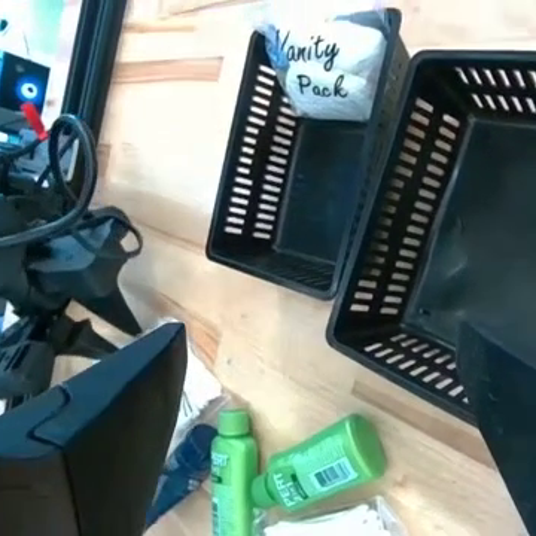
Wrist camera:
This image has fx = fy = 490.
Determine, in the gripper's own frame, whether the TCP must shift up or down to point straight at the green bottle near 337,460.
down
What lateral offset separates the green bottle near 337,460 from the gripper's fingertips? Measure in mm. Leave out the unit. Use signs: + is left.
-18
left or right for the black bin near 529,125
right
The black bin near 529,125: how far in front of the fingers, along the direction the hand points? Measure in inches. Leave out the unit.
6.3
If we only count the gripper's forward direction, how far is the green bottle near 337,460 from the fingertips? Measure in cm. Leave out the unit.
12.7
